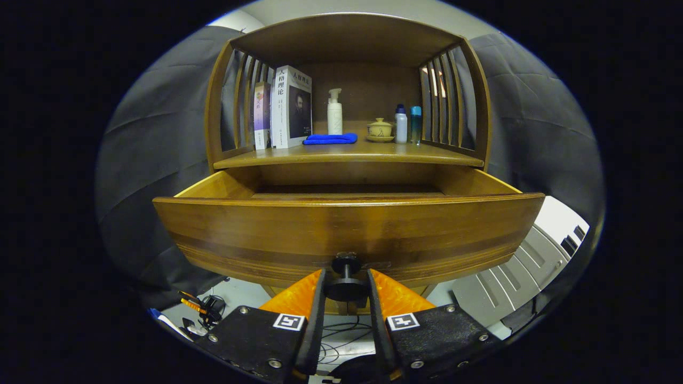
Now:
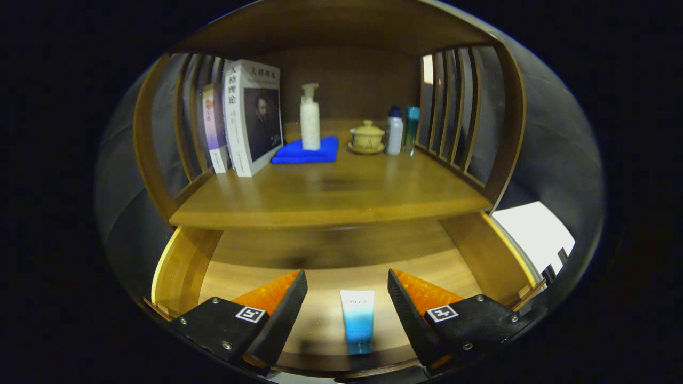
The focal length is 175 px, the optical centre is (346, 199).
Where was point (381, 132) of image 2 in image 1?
[390, 124]
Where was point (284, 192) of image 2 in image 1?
[314, 150]
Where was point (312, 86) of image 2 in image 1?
[337, 91]
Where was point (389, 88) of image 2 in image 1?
[397, 95]
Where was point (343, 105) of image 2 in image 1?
[360, 109]
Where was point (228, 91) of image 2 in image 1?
[277, 86]
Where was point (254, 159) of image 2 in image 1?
[291, 136]
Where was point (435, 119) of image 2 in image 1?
[434, 115]
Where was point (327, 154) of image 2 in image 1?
[348, 138]
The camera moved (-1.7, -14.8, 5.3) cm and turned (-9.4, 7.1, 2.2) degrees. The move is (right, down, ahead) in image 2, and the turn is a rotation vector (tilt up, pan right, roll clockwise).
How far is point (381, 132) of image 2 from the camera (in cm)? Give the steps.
Match in image 1: (390, 124)
Lens distortion: too large to triangulate
Depth ≈ 36.3 cm
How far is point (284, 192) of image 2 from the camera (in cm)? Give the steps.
Match in image 1: (314, 150)
Lens distortion: too large to triangulate
Depth ≈ 24.5 cm
